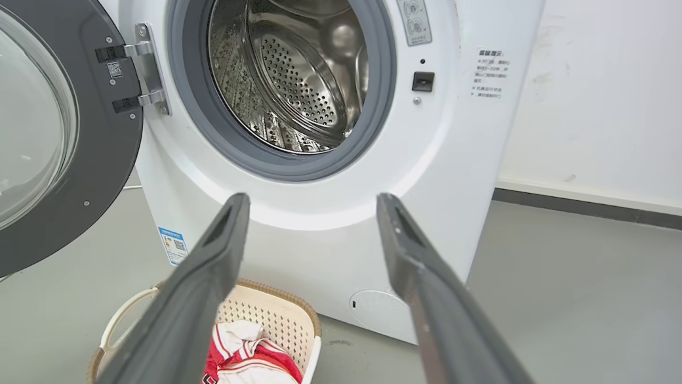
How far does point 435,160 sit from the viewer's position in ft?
1.32

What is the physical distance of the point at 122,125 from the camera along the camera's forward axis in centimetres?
46.3

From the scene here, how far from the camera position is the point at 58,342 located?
0.59m

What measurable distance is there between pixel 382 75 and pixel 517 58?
0.453ft

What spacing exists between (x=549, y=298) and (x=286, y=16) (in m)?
0.87

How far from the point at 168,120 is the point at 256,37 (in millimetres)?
392

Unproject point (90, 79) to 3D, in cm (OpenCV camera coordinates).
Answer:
(-34.8, -15.6, 40.8)

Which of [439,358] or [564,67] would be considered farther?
[564,67]

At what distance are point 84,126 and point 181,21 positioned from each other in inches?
8.02

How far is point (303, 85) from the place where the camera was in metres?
0.82

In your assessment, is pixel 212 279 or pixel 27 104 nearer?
pixel 212 279

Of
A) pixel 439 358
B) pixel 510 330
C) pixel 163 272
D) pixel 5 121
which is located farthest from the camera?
pixel 163 272

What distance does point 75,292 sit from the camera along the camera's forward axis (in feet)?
2.31

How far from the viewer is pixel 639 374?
594 mm

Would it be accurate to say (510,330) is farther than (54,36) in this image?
Yes

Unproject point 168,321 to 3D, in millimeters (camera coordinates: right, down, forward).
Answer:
(-36, 27, 65)

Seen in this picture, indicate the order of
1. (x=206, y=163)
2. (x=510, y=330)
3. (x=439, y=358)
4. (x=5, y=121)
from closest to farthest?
(x=439, y=358) → (x=5, y=121) → (x=206, y=163) → (x=510, y=330)

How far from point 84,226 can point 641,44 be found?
46.46 inches

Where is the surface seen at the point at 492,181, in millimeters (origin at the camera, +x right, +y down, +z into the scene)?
(176, -13, 398)

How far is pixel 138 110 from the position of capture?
1.571 ft

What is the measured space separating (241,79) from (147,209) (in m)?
0.54

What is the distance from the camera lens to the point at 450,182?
0.41m

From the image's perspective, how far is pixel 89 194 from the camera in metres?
0.46
